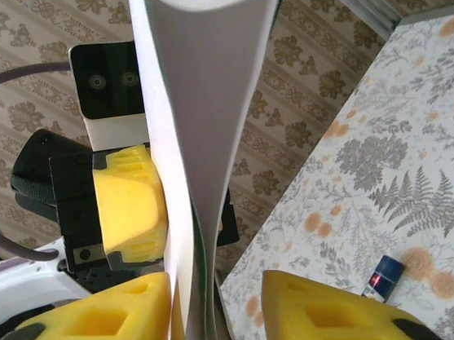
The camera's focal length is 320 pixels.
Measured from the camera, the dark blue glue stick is thirty-eight centimetres away.
